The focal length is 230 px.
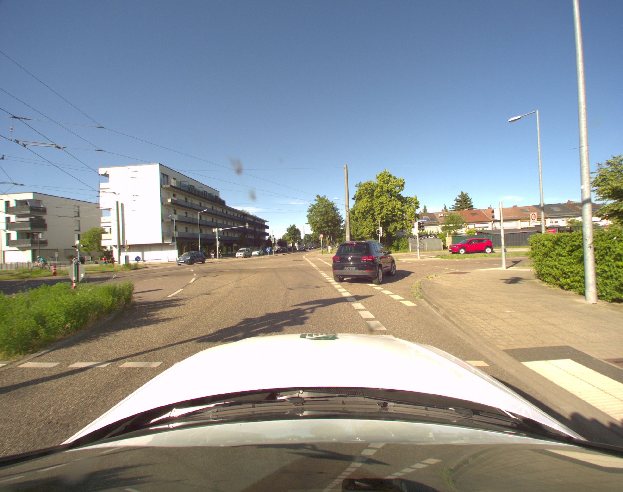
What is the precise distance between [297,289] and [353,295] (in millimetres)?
2084

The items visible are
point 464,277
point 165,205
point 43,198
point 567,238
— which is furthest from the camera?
point 43,198

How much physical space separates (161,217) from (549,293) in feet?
152

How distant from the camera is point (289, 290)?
307 inches

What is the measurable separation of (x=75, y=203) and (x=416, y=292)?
2682 inches

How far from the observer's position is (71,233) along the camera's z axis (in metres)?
47.6

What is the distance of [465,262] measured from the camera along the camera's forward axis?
15451 mm

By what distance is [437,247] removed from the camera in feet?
97.0

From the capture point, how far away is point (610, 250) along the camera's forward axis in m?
4.51

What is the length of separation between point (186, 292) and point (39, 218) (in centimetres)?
5923

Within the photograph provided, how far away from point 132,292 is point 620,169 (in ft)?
79.2

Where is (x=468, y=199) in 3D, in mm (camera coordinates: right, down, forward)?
(45314, -13215, 69376)

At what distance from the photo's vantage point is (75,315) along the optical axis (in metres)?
4.11

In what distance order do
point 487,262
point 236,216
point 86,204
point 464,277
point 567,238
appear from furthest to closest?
point 236,216
point 86,204
point 487,262
point 464,277
point 567,238

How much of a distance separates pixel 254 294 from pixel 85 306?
391cm

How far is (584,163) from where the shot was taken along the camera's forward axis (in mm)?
4842

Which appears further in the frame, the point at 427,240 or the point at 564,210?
the point at 564,210

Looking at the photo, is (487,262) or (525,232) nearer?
(487,262)

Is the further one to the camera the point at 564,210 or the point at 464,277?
the point at 564,210

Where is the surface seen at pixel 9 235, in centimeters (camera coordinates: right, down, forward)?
(-5591, -166, 4261)

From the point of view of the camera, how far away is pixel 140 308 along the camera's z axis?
5891 mm

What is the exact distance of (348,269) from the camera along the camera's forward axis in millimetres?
8371

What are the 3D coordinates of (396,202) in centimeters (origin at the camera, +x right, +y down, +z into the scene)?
(1004, -518, 2913)
